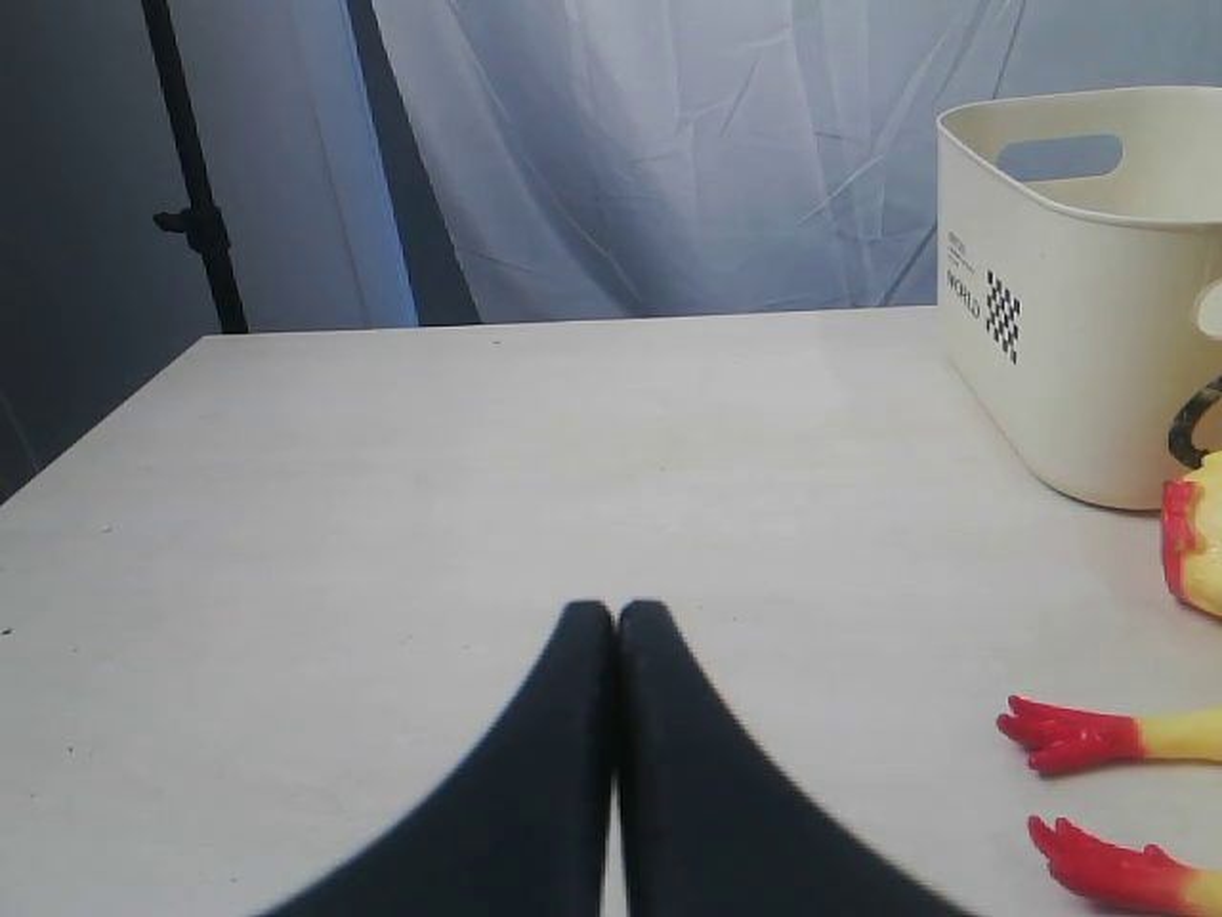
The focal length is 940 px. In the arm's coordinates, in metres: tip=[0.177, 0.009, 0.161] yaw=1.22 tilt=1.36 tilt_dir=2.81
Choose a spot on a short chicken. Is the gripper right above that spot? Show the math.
Short chicken: at (1188, 545)
Spot straight below the gripper: below the image
Offset right in the image ≈ 0.219 m
Offset up in the image ≈ 0.209 m
Image right, in the arm's axes = (cos(yaw), sin(yaw)) = (cos(1.22), sin(1.22)) = (0.344, 0.939)
Image up, in the arm's axes = (-sin(yaw), cos(yaw)) = (-0.939, 0.344)
Move = offset right * image right + offset up * image up = 0.219 * (0.344, 0.939) + 0.209 * (-0.939, 0.344) = (-0.121, 0.278) m
New position = tip + move = (0.177, 0.009) + (-0.121, 0.278) = (0.056, 0.287) m
Length of the move = sqrt((-0.121)^2 + 0.278^2) = 0.303 m
Lined up (within 0.02 m)? 0.303 >= 0.02, so no
